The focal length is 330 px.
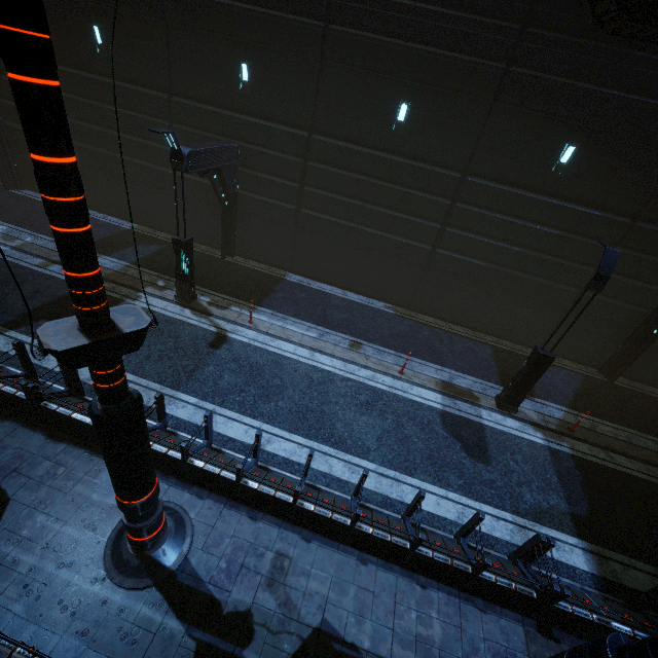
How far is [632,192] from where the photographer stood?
36.5 feet

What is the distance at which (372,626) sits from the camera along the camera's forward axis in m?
5.81

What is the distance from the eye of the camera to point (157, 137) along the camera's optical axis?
46.3 ft

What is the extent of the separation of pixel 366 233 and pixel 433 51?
6154 mm

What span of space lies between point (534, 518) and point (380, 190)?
457 inches

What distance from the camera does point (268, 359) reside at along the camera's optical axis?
1076cm

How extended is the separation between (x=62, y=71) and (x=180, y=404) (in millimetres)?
15442

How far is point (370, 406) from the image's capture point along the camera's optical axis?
32.8 ft

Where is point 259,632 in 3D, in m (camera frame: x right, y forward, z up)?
(-1.15, 5.45, -5.03)

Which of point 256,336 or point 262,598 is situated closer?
point 262,598

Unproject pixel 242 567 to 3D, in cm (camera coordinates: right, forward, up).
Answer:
(-162, 612, -443)

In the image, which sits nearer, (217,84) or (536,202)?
(536,202)

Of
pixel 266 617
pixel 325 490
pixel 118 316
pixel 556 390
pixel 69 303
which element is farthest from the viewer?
pixel 556 390

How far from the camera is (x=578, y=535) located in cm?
801

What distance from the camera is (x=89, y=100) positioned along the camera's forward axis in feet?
46.3

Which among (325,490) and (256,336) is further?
(256,336)

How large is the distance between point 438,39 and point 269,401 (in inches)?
480

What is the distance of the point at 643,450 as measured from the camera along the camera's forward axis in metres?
10.9

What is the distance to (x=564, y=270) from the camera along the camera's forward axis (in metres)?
12.7

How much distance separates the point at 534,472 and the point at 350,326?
7582mm

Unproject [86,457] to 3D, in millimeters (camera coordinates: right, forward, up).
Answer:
(-5246, 7129, -2774)

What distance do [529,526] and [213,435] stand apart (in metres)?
8.00

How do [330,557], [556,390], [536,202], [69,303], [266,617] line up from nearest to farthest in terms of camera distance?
[266,617] → [330,557] → [69,303] → [536,202] → [556,390]
